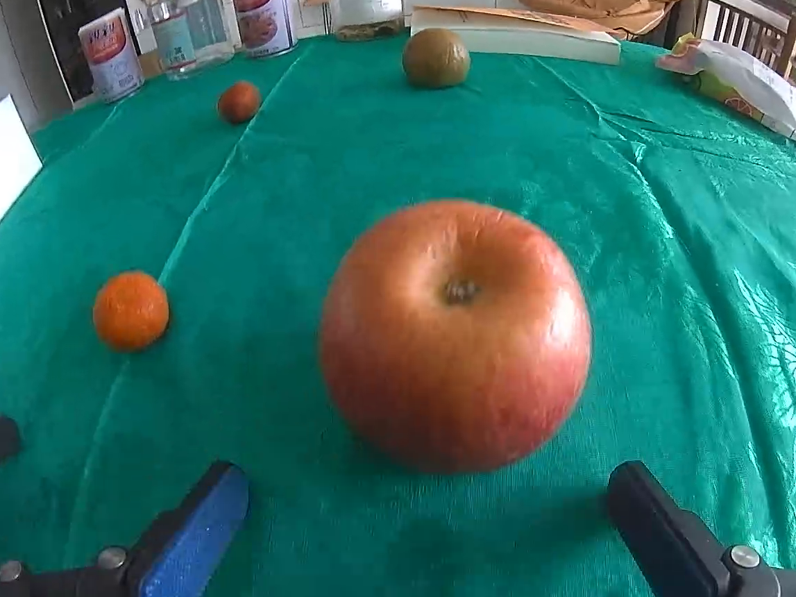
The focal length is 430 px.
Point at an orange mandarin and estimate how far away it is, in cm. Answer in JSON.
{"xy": [131, 310], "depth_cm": 13.1}
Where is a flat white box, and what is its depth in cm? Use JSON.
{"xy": [516, 35], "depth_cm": 31.9}
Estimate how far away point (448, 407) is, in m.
0.08
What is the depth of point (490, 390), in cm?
8.3
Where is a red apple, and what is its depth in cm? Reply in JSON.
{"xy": [455, 337], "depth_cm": 8.4}
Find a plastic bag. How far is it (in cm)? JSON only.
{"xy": [745, 87], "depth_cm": 26.0}
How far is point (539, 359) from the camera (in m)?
0.08
